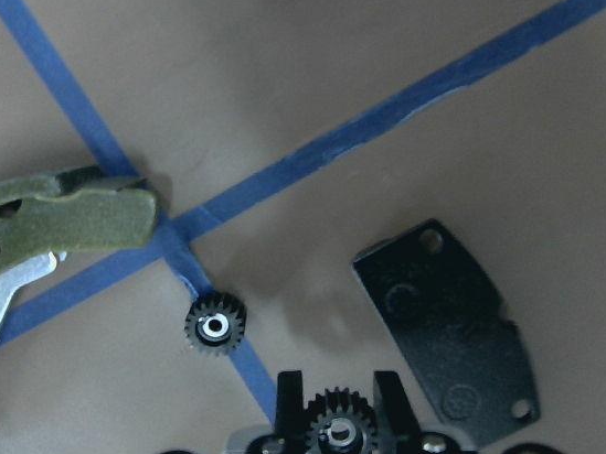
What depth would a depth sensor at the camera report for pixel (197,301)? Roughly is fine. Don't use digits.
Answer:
Eighteen centimetres.
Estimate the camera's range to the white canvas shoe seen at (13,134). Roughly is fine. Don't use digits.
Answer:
White canvas shoe not visible.
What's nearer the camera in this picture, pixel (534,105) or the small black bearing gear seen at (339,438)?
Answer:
The small black bearing gear seen at (339,438).
